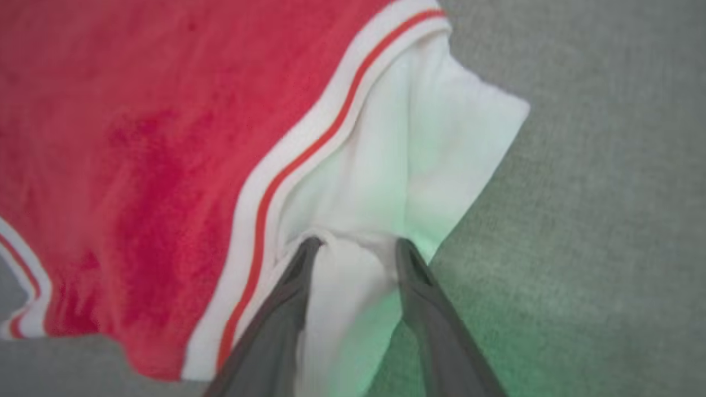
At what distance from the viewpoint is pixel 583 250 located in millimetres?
105

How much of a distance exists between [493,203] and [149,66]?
0.161 meters

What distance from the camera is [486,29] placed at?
12.5 cm

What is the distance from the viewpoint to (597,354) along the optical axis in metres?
0.099

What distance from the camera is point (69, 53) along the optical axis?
0.127 meters

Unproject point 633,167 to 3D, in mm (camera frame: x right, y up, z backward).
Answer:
(117, 13, -112)

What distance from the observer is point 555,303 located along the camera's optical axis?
0.102m

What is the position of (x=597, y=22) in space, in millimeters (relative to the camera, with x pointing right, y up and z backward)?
(118, 85, -128)

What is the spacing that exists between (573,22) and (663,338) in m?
0.140

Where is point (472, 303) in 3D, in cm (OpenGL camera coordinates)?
(4.4, -3.9, -10.3)

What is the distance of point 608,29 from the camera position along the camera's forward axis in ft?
0.416

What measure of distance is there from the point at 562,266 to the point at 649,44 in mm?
121

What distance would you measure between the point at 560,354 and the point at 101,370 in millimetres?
175

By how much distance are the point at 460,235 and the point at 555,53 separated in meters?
0.095

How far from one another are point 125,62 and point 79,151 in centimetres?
4.6

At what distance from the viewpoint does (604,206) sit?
0.356 feet

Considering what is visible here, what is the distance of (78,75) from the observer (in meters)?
0.125

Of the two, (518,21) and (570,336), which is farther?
(518,21)

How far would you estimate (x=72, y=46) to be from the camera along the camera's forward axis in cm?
12.7
